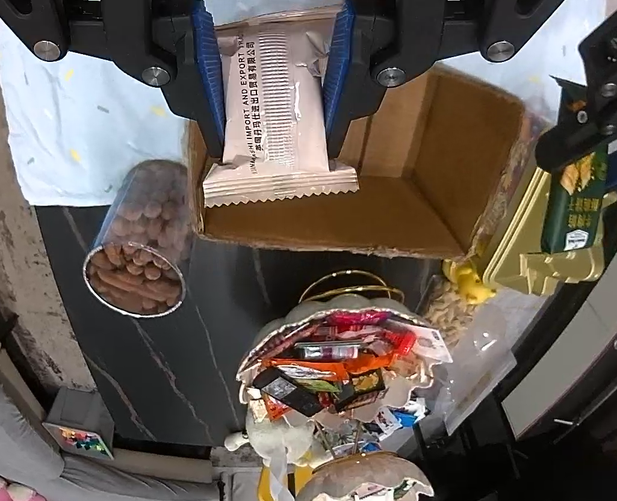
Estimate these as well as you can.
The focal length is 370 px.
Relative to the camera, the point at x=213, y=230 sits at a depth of 26.8 cm.
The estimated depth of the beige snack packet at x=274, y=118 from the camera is 10.1 cm.
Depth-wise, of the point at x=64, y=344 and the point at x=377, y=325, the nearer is the point at x=377, y=325.
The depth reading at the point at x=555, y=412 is 118.4 cm.
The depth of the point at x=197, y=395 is 67.0 cm.
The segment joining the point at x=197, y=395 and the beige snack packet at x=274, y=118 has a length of 68.7 cm.
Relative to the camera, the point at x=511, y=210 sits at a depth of 35.8 cm.
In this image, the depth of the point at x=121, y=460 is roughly 134.6 cm.
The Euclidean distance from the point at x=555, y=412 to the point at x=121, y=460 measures 190.8 cm.
